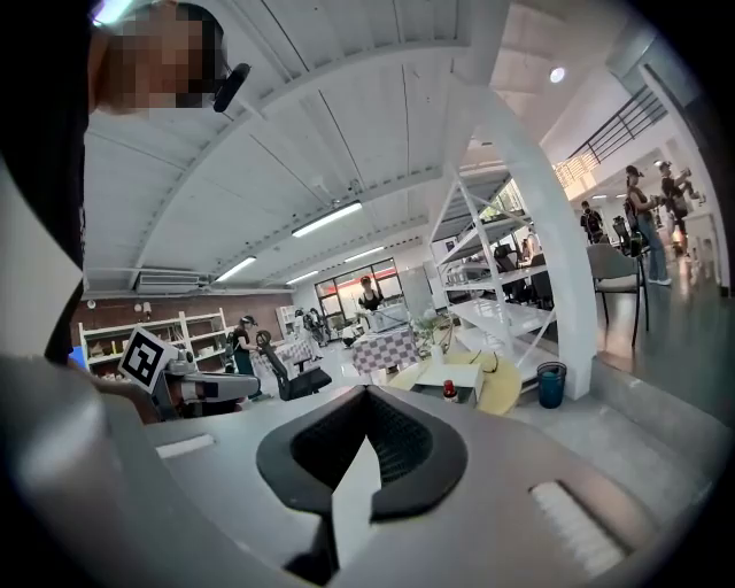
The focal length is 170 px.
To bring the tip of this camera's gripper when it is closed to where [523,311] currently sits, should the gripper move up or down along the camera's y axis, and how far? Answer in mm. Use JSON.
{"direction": "down", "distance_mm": 81}

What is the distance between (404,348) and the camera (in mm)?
1706

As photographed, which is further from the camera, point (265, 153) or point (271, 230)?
point (271, 230)

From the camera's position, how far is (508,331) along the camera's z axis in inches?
40.85

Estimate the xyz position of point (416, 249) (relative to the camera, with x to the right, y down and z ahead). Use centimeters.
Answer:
(141.1, -137.7, 470.9)

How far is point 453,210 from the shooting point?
1.690 meters

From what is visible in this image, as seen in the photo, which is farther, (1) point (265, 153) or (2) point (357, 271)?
(2) point (357, 271)

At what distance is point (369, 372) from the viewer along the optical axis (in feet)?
5.993

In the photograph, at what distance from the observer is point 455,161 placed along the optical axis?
1.846 meters

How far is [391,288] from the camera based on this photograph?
4.706m

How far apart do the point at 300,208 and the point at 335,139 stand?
4.298ft

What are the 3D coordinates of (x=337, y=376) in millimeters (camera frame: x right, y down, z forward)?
(-541, 1434, 3025)

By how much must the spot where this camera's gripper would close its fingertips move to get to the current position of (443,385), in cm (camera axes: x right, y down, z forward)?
(26.5, 23.6, 40.9)

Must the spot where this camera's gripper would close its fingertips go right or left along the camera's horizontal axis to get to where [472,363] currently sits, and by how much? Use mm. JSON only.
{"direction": "right", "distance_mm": 526}

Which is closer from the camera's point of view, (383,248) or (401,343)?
(401,343)

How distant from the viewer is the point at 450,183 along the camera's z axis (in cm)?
236.2

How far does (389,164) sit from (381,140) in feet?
1.595

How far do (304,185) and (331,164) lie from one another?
0.477m

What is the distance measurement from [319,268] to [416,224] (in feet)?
9.339

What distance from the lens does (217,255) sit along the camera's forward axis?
2.798 meters

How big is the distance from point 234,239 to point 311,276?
2.307 m

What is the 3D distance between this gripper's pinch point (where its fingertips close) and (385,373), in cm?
276.4

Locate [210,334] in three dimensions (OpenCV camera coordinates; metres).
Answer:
(-3.598, 0.840, 3.180)

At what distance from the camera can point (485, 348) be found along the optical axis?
6.343 feet

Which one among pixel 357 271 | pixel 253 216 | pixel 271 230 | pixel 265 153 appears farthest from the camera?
pixel 357 271

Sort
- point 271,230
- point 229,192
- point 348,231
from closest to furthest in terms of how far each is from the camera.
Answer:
1. point 229,192
2. point 271,230
3. point 348,231

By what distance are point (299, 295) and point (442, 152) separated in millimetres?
4587
